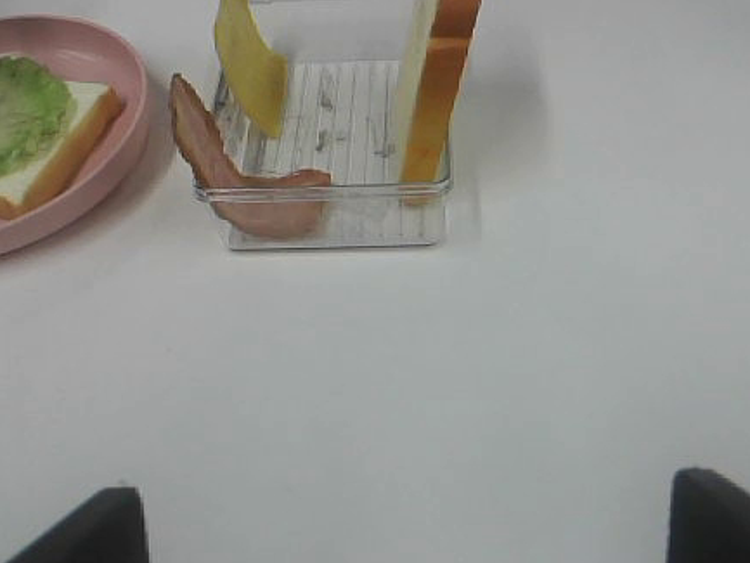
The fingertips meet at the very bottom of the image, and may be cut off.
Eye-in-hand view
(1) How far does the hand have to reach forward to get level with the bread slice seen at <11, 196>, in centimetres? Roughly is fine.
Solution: 37 cm.
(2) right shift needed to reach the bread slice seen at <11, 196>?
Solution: No.
